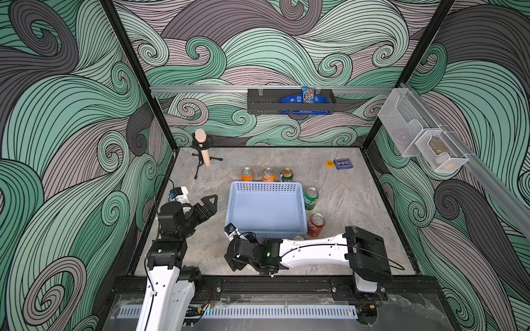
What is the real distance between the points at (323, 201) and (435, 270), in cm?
48.2
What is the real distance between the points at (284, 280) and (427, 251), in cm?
59.6
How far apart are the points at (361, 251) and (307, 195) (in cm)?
40.5
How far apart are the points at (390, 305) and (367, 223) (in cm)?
31.0
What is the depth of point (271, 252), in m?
0.553
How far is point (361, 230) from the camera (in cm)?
46.8
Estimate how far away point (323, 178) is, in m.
1.089
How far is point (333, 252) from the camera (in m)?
0.459
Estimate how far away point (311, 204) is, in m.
0.921
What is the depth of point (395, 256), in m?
0.829
